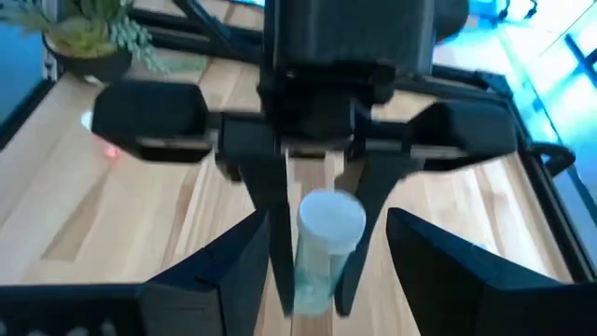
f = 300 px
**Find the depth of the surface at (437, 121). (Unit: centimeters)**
About 14.7 centimeters.

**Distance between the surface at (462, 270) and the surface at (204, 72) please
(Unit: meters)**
About 0.496 meters.

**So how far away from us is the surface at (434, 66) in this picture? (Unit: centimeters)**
About 56.8 centimeters.

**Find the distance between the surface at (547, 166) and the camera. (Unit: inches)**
About 19.1 inches.

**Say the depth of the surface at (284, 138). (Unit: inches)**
About 5.6 inches.

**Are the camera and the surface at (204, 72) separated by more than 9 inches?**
Yep.

